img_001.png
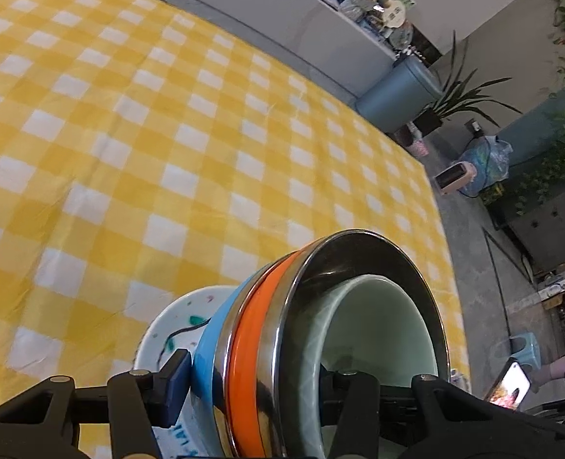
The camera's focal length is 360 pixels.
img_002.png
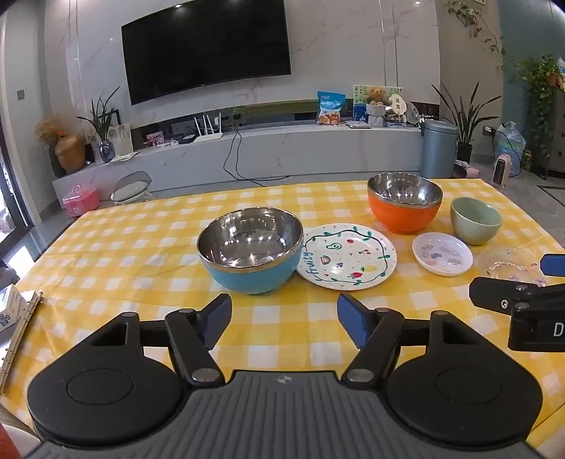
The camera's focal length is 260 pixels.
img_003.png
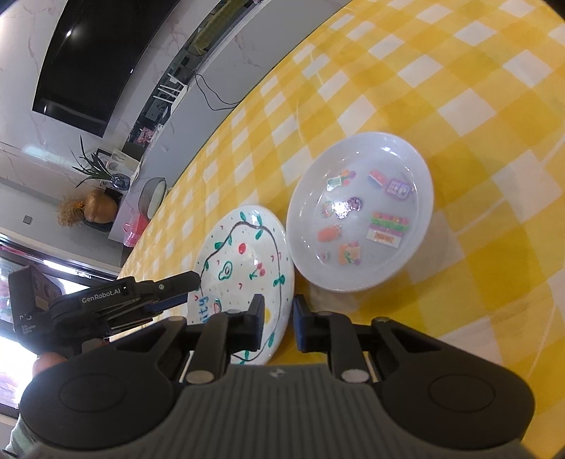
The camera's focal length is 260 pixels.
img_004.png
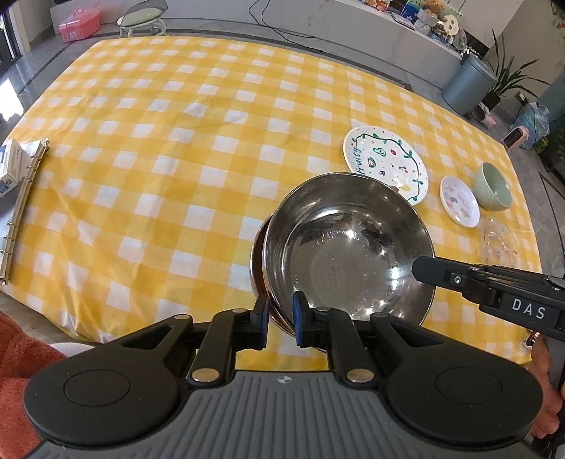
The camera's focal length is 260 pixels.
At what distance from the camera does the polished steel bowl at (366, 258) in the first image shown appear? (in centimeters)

The polished steel bowl at (366, 258) in the first image shown sits about 16.4 centimetres away.

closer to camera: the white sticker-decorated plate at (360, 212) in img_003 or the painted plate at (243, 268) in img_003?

Going with the white sticker-decorated plate.

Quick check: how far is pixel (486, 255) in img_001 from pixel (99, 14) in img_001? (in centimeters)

About 232.6 centimetres apart.

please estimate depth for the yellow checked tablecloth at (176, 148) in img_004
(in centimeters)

I'd say 31.1 centimetres.

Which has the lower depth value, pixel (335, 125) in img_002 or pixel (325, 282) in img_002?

Pixel (325, 282) in img_002, I think.

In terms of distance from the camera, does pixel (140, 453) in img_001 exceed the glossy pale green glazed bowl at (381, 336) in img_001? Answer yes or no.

no

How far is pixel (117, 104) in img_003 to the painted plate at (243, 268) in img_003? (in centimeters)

It's about 194.2 centimetres.

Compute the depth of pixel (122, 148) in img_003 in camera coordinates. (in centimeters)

Around 180.0 centimetres.

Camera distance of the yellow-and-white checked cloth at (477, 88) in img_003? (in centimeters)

About 10.9 centimetres from the camera.

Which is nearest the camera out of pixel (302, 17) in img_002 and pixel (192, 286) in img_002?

Pixel (192, 286) in img_002 is nearer.

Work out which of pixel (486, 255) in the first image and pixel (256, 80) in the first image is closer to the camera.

It's pixel (256, 80) in the first image.

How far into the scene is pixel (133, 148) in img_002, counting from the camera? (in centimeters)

It's roughly 187.0 centimetres from the lens.

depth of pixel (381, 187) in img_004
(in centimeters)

Close to 18.3 centimetres.

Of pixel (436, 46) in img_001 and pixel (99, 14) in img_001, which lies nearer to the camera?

It looks like pixel (99, 14) in img_001 is nearer.

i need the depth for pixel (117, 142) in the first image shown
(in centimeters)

The depth is 27.3 centimetres.

